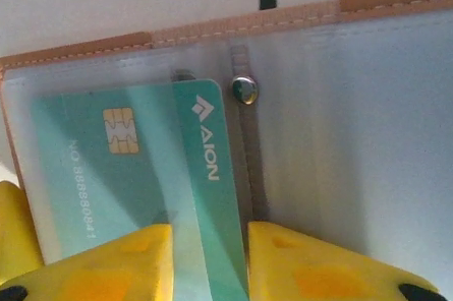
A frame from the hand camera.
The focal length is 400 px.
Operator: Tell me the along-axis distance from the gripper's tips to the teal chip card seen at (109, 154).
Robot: 0.009 m
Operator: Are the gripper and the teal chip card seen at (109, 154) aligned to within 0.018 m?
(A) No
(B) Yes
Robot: A
